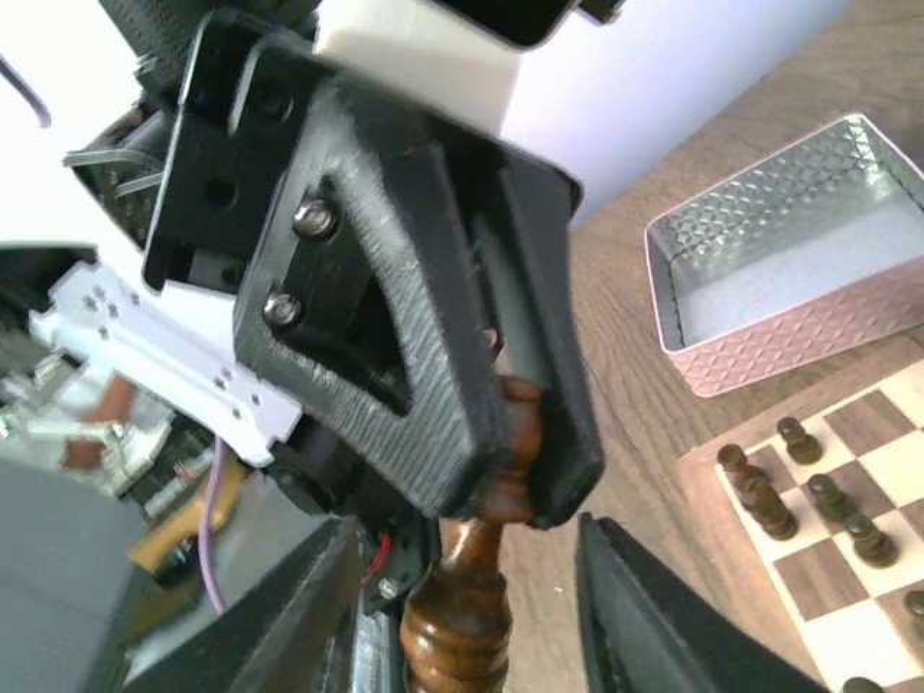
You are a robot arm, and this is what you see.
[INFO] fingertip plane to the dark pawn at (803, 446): 16.8 centimeters
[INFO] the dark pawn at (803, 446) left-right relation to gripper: right
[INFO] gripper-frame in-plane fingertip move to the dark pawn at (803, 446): right by 17.3 centimeters, down by 9.7 centimeters
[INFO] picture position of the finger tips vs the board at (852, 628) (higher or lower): higher
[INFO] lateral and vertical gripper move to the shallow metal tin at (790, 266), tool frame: right by 24.2 centimeters, down by 5.1 centimeters
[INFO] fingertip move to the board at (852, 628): right by 16.2 centimeters, down by 13.5 centimeters, forward by 9.2 centimeters
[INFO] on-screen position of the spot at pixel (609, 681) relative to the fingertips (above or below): below
